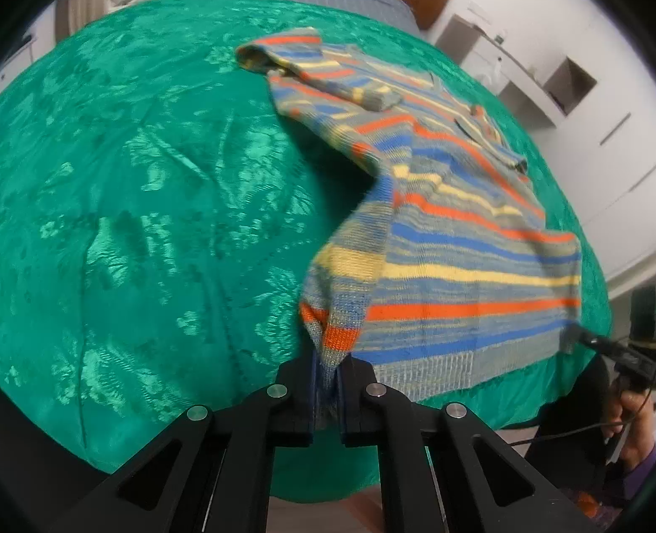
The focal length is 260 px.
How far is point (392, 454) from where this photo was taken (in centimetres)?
4.8

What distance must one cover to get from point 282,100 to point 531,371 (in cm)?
32.5

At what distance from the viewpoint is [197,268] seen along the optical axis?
11.4 centimetres

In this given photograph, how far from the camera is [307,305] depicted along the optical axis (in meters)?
0.112

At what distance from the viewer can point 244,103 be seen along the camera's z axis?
0.544ft

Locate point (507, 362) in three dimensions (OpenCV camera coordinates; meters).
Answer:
(0.136, 0.072, 0.151)

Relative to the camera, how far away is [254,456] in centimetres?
4.8

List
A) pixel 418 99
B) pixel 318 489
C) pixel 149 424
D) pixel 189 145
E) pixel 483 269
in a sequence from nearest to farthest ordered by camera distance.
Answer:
pixel 149 424
pixel 318 489
pixel 189 145
pixel 483 269
pixel 418 99

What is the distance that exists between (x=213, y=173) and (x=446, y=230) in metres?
0.157

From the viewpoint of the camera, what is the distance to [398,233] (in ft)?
0.482

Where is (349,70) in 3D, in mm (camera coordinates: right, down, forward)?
(28, -246, 255)

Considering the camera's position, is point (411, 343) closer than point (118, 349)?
No

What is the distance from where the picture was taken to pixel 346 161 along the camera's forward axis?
0.557ft

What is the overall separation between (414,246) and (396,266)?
2.2 cm

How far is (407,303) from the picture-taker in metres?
0.136

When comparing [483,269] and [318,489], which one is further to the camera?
[483,269]

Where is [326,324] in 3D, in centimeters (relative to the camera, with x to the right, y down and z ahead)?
(-0.1, 2.4, 10.4)

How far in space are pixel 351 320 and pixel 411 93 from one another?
33.6 centimetres

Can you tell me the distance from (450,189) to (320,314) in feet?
0.525

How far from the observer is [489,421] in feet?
0.473

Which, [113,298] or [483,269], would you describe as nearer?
[113,298]

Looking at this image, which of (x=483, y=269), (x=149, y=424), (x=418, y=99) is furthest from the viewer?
(x=418, y=99)

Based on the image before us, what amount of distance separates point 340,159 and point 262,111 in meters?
0.073
